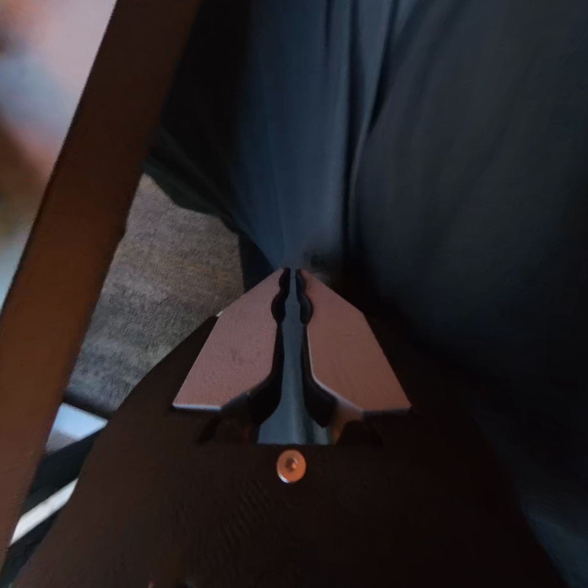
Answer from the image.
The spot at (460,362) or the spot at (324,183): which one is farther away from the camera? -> Farther: the spot at (324,183)
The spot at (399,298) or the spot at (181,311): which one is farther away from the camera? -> Farther: the spot at (181,311)
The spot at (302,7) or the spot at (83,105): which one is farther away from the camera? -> Farther: the spot at (302,7)
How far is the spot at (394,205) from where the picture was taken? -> 106 millimetres.
